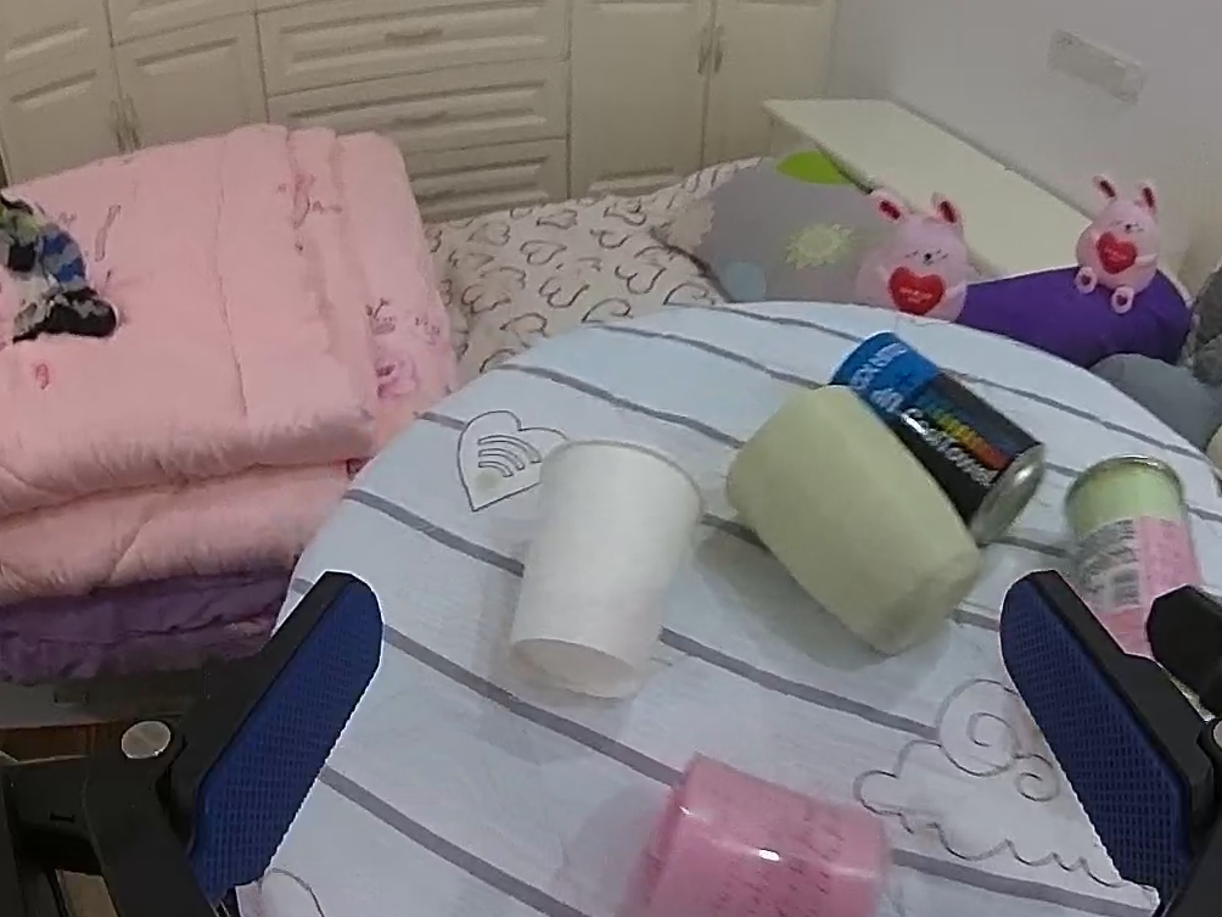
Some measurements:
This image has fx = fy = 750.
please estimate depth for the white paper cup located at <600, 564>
26.9 centimeters from the camera.
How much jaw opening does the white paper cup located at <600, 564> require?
I'd put it at 5.8 centimeters.
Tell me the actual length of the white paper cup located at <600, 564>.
10.2 centimeters.
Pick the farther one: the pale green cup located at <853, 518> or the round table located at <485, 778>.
The pale green cup is the farther one.
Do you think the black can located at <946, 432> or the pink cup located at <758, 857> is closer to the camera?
The pink cup is closer.
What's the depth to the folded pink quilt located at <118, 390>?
61.8 centimeters, roughly.
